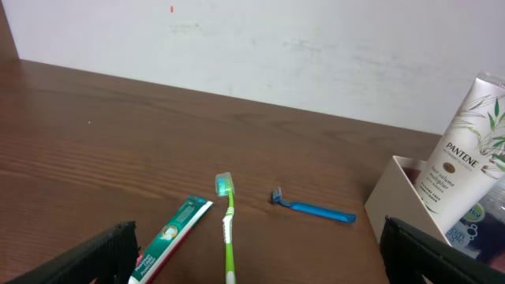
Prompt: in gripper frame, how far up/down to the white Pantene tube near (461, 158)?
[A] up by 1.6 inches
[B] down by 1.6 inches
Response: [B] down by 1.6 inches

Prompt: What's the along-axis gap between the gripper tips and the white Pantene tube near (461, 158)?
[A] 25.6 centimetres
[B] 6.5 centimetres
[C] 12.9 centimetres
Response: [C] 12.9 centimetres

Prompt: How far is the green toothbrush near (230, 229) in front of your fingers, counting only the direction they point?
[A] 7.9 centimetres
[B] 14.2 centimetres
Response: [B] 14.2 centimetres

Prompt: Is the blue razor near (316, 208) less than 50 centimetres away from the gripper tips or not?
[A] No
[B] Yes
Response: [B] Yes

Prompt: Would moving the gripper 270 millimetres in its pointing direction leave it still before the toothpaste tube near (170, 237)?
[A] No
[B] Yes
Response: [A] No

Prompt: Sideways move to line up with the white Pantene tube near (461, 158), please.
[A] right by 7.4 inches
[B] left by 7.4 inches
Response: [A] right by 7.4 inches

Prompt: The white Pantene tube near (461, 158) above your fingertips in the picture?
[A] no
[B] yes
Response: [B] yes

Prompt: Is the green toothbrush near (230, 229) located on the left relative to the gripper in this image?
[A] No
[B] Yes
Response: [B] Yes

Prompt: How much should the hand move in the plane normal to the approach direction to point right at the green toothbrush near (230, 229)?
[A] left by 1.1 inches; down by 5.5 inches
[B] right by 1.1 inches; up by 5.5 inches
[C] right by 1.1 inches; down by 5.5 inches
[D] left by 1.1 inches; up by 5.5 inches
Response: [A] left by 1.1 inches; down by 5.5 inches

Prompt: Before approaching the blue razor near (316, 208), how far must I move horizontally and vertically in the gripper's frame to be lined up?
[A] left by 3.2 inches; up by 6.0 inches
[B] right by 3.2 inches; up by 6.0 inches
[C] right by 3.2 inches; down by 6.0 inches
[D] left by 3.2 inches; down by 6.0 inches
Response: [C] right by 3.2 inches; down by 6.0 inches

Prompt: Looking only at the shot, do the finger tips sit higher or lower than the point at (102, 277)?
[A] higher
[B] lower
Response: [A] higher

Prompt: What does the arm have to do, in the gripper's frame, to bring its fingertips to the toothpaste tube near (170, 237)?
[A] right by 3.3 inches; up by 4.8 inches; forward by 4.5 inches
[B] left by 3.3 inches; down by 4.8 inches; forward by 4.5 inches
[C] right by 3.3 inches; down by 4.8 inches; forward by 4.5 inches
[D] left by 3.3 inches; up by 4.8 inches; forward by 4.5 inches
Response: [B] left by 3.3 inches; down by 4.8 inches; forward by 4.5 inches

